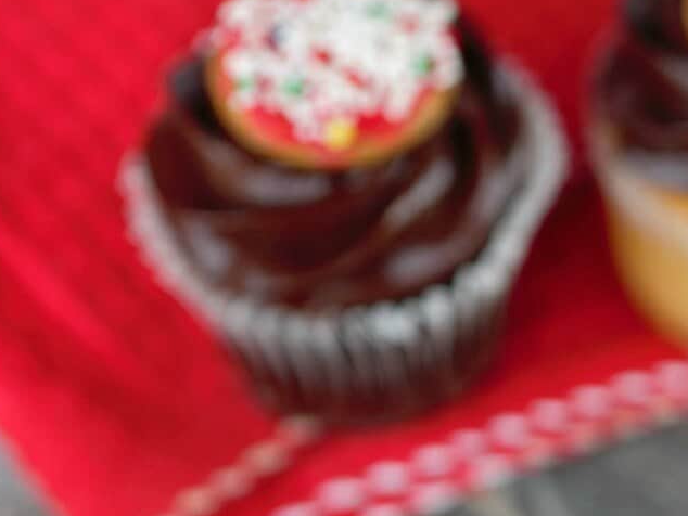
1. Is the camera more than 700 mm away from the spot at (x=339, y=43)?
No
2. How far is the cupcake liner at (x=378, y=331) from me, looking through this camera in mm?
332 mm
3. From the viewpoint of this shot, is the chocolate frosting swirl at (x=336, y=207) under 200 mm away?
No
4. What is the direct line distance between the chocolate frosting swirl at (x=336, y=207) and the cupcake liner at (x=378, y=331) in mm?
27 mm
5. Estimate how far the spot at (x=339, y=43) lies from the spot at (x=229, y=76) in the physical scene. Answer in mm.
19 mm
